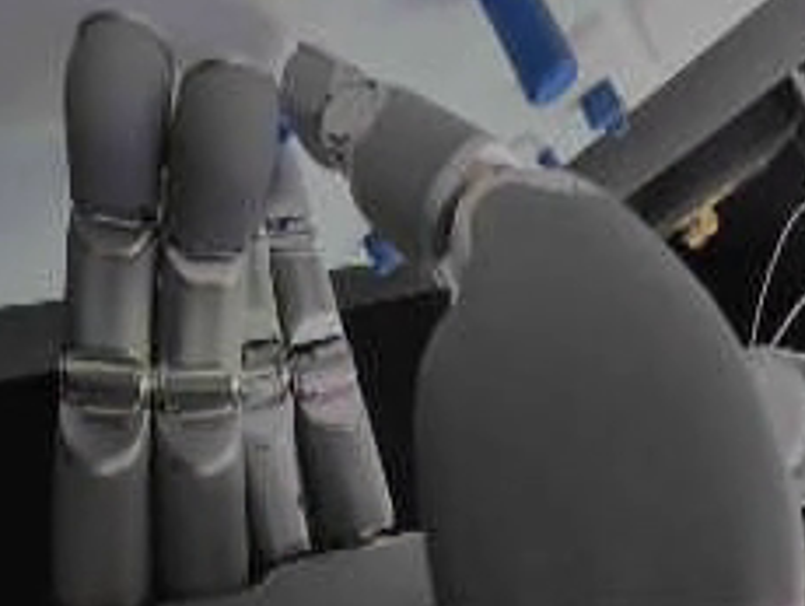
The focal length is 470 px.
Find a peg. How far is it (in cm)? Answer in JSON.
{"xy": [523, 15], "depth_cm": 11.6}
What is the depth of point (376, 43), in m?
0.150
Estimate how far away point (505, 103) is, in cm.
23.0
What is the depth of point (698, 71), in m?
0.339
